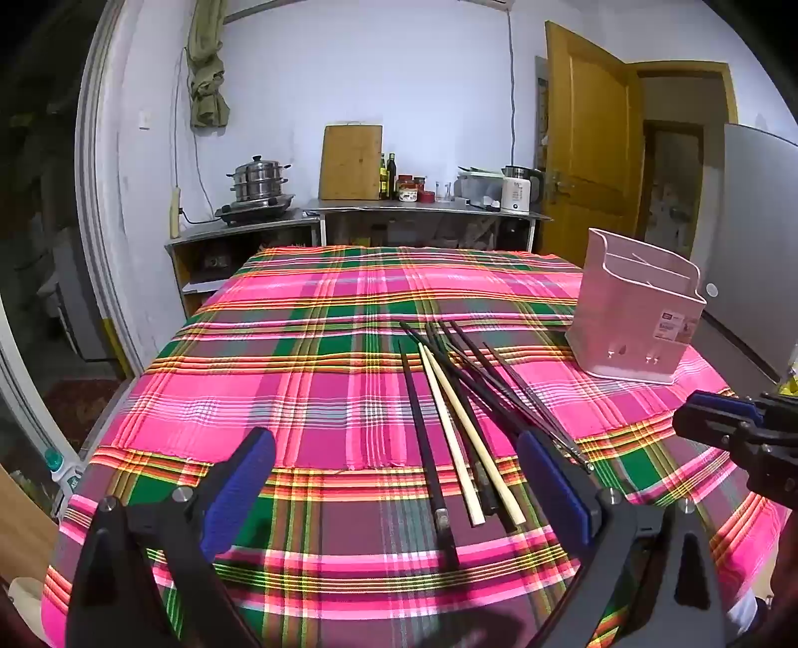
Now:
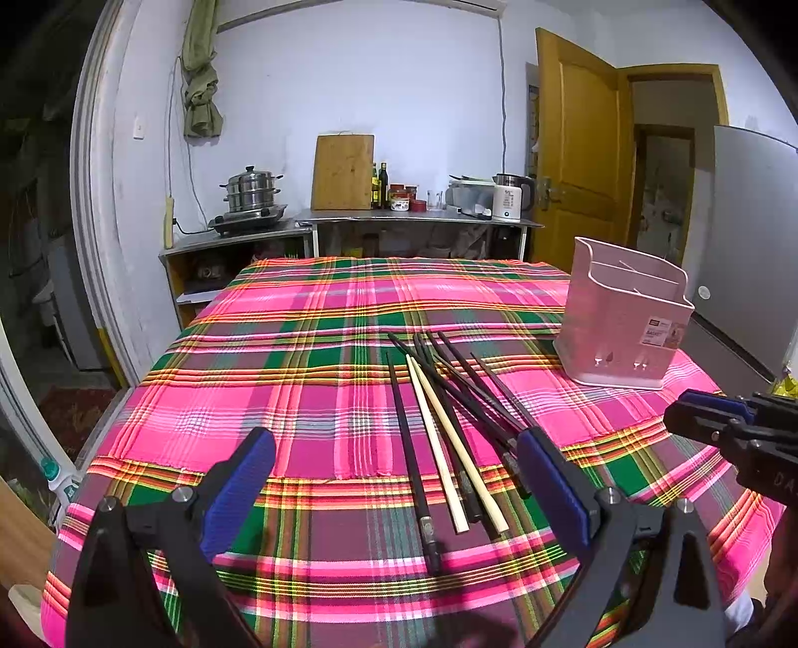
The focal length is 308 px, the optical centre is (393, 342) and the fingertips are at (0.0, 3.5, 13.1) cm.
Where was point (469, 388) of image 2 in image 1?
[483, 377]
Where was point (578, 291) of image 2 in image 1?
[591, 283]
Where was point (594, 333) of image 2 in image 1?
[607, 325]
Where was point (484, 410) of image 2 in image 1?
[498, 400]
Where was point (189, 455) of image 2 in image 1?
[195, 445]
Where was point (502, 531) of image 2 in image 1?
[519, 523]
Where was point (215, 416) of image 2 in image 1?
[222, 405]
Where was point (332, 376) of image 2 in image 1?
[343, 364]
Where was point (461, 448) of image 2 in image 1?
[476, 439]
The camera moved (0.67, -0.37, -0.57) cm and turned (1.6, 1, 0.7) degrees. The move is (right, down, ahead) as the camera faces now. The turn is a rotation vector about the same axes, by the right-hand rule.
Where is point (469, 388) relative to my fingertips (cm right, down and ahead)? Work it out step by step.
Match in image 1: (483, 377)
Lens distortion: small
Without the rotation = (483, 377) rotated by (-1.6, -1, -0.7) degrees = (478, 384)
Shift in x = 478 - 469 = 9 px, too small to triangulate
Depth: about 27.4 cm
Right of the camera = (x - centre x) * depth / focal length = (469 - 393) * 27.4 / 308 = 6.8 cm
Down from the camera = (y - centre y) * depth / focal length = (388 - 342) * 27.4 / 308 = 4.1 cm
Offset = (right, down, depth) - fingertips = (6.8, 4.1, 27.4) - (0.0, 3.5, 13.1) = (6.8, 0.6, 14.3) cm
Would closing now pinch that exact spot? no
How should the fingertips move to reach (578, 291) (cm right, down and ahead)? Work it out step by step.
Match in image 1: (591, 283)
Lens distortion: too large to triangulate
Depth: about 28.4 cm
Right of the camera: about 19.9 cm
Down from the camera: about -5.5 cm
Offset = (right, down, depth) - fingertips = (19.9, -5.5, 28.4) - (0.0, 3.5, 13.1) = (19.9, -9.0, 15.3) cm
Would closing now pinch that exact spot? no
